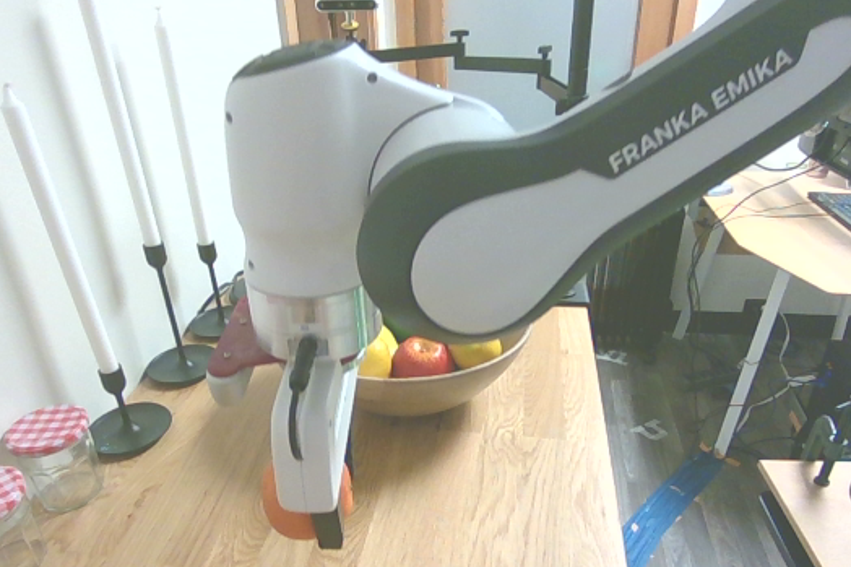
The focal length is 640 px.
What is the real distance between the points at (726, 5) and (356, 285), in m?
0.230
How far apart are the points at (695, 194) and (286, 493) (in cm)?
27.3
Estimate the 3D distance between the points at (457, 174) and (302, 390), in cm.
15.5
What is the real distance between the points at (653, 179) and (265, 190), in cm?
19.4
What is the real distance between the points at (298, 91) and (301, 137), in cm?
2.2
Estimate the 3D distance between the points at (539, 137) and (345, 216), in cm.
12.4
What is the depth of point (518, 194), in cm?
27.1
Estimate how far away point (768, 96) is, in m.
0.269
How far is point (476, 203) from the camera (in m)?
0.271
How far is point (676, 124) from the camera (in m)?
0.267
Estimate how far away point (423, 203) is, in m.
0.276
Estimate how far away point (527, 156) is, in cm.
27.1
